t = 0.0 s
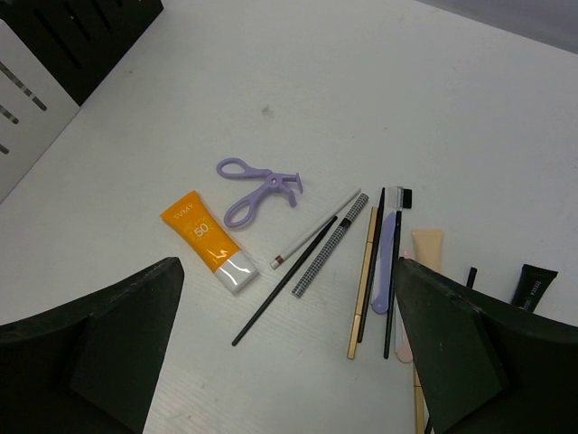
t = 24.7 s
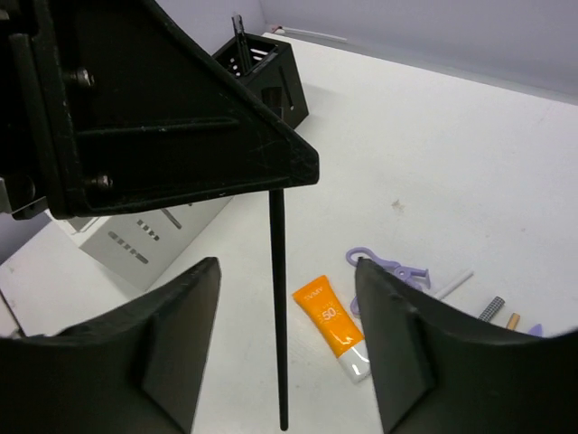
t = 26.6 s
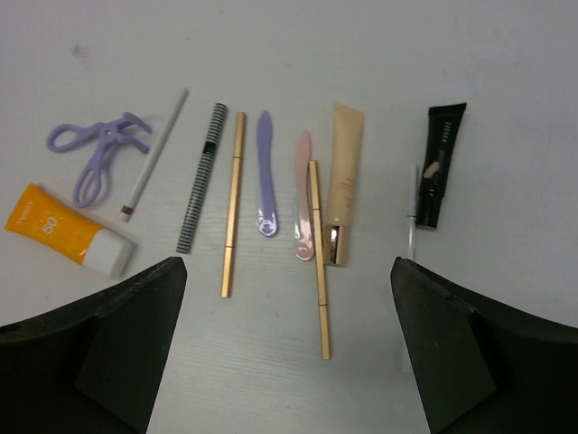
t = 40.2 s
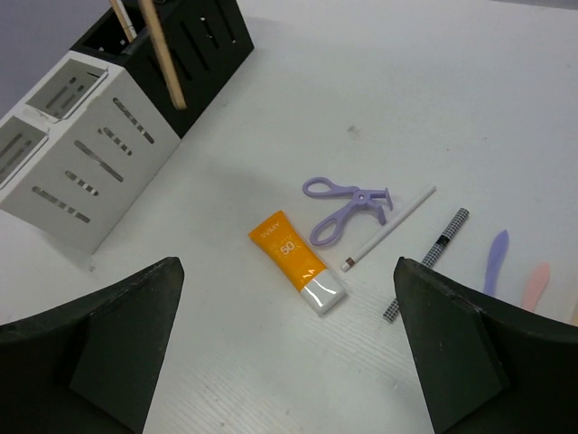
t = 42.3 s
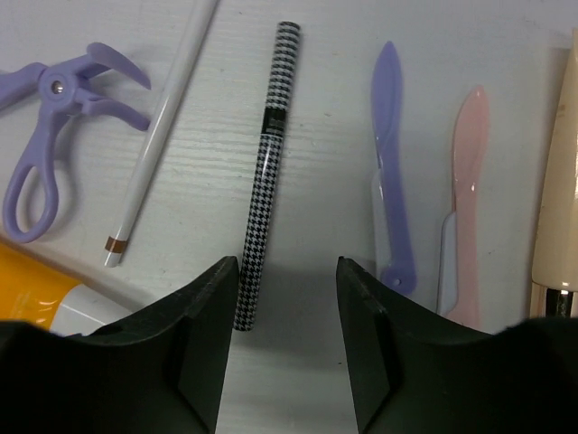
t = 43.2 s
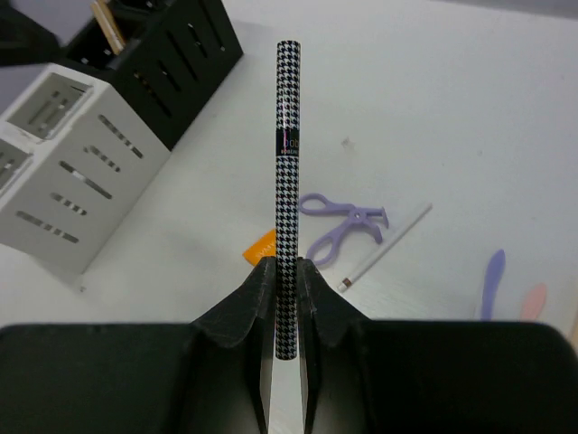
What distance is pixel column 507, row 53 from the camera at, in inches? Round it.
16 inches.
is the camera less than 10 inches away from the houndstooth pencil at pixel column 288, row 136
Yes.
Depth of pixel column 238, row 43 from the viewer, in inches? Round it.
20 inches.
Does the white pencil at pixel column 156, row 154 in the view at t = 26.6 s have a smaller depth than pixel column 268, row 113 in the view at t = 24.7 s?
No.
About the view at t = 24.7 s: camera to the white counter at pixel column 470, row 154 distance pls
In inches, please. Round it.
18 inches.
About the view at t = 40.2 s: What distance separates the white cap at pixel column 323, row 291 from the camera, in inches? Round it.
13 inches.
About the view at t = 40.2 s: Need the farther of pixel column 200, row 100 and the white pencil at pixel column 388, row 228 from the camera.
Pixel column 200, row 100.
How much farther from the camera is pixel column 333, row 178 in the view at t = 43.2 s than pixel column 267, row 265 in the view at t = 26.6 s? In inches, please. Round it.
5 inches.
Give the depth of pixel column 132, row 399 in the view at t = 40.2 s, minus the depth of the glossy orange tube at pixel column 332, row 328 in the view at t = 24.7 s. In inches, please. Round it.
-10 inches.
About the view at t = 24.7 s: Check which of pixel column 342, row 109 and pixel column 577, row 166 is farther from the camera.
Pixel column 342, row 109.
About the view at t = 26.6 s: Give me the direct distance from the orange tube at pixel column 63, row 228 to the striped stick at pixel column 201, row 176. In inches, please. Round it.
5 inches.
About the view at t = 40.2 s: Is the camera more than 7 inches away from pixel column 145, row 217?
Yes.
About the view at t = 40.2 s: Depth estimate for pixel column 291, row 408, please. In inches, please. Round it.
12 inches.
